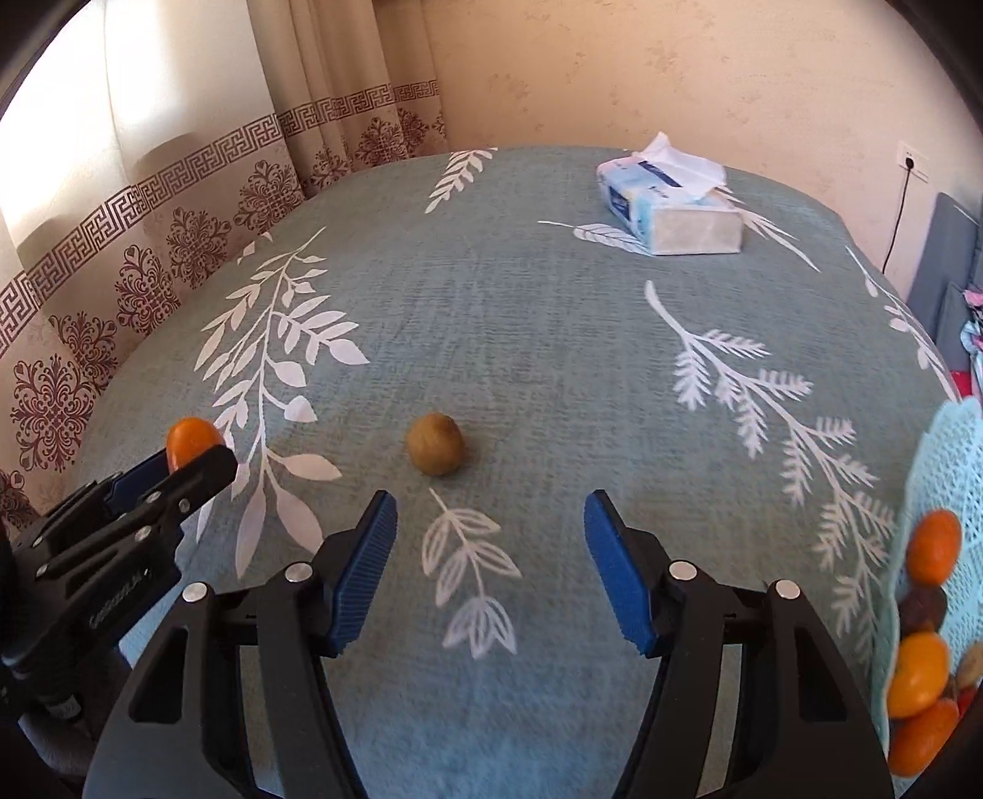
how wide the small brown-green fruit is? Give it in inches. Leave out the unit.
1.0
Which is nearest the camera out of the small brown-green fruit and the tabletop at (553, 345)?
small brown-green fruit
What's the range from the camera to the tissue box? Give it in inches. Leave out the unit.
8.9
